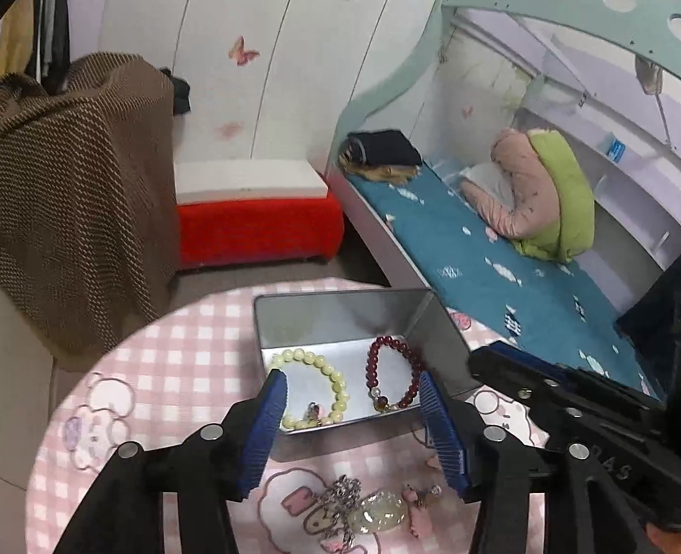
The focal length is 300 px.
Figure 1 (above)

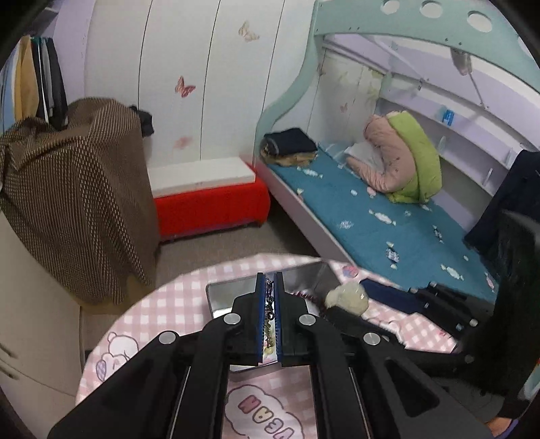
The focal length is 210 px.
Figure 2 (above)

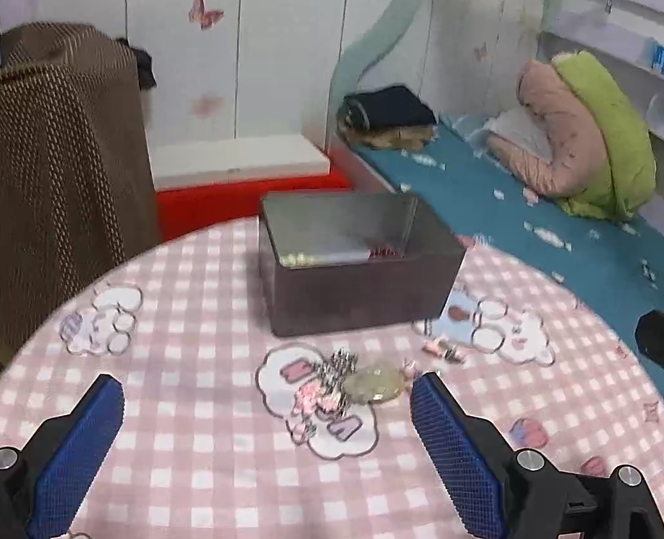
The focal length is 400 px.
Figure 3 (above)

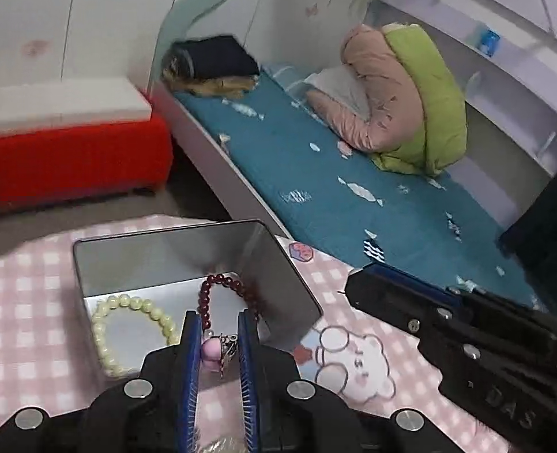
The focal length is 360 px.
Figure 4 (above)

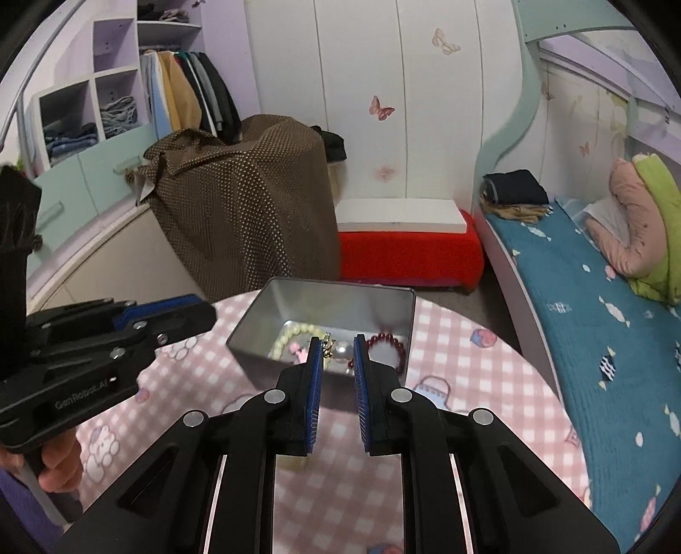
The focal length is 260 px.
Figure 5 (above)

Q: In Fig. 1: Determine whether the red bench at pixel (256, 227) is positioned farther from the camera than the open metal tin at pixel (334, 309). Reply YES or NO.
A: YES
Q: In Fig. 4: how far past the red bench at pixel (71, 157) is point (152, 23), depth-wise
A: Looks like 18.3 centimeters.
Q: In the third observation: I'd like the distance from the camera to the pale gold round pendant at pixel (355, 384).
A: 25.7 centimeters.
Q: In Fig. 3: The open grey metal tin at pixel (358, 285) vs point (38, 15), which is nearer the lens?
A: The open grey metal tin at pixel (358, 285) is the nearer one.
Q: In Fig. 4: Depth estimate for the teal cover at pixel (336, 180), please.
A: Close to 115.2 centimeters.
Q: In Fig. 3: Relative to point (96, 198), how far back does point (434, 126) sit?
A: Roughly 83.1 centimeters.
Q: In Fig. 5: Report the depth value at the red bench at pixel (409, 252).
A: 117.6 centimeters or so.
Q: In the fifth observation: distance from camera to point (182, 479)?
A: 4.2 centimeters or so.
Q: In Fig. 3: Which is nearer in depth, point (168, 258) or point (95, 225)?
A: Point (168, 258) is the nearer one.
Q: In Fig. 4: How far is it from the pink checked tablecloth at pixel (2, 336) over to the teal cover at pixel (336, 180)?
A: I'd say 106.3 centimeters.
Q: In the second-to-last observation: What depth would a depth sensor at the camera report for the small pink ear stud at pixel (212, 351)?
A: Roughly 12.6 centimeters.
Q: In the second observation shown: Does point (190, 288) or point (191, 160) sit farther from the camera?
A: That's point (191, 160).
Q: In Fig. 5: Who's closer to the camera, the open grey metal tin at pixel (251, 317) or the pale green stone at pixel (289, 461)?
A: The pale green stone is nearer the lens.
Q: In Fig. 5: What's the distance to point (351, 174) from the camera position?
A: It's 135.5 centimeters away.
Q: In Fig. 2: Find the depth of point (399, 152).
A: About 109.0 centimeters.
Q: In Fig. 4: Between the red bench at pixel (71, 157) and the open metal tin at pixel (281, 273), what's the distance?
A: Estimated: 104.0 centimeters.
